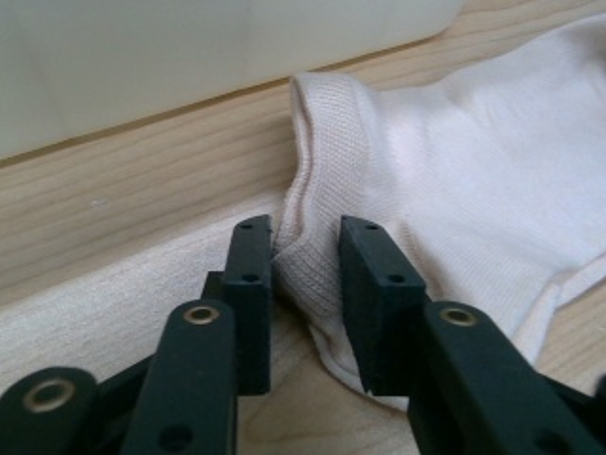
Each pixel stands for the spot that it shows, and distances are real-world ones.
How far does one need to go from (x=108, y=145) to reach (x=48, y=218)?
3.0 centimetres

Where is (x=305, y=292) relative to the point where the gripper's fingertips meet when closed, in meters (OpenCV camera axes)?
(0.001, 0.008, -0.021)

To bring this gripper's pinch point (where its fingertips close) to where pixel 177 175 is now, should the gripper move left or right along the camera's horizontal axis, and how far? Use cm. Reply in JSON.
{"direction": "left", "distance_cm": 3.8}

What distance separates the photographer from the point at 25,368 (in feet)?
0.296

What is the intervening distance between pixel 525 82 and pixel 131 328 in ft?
0.510

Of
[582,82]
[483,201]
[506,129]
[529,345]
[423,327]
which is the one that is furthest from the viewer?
[582,82]

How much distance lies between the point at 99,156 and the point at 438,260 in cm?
10.1

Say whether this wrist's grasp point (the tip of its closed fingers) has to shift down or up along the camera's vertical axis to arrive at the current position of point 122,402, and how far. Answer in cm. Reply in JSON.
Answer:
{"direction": "down", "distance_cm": 1.9}

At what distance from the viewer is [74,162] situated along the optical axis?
118 millimetres

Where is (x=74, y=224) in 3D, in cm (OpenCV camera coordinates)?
(-6.4, -0.1, 10.9)

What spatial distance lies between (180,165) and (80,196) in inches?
1.21

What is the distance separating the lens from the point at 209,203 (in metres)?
0.121

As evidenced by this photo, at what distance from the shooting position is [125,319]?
10.0 centimetres

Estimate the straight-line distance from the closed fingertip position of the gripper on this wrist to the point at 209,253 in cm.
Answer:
2.6

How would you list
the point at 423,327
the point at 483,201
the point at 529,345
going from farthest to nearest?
the point at 483,201
the point at 529,345
the point at 423,327

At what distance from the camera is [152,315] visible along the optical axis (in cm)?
10.2

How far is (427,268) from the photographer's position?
0.336ft

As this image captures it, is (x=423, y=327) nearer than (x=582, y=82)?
Yes

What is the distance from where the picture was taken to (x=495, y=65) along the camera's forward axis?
16.0cm

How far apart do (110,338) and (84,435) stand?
0.051 metres

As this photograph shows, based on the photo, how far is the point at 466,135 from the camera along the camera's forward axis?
0.135m

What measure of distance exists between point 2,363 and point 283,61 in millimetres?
119

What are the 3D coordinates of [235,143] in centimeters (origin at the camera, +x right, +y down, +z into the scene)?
(-2.2, -2.8, 13.3)

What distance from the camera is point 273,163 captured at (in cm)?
13.2

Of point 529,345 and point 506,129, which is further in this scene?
point 506,129

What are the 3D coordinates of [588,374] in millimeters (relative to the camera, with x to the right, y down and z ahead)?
(74, 38, 114)

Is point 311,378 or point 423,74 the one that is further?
point 423,74
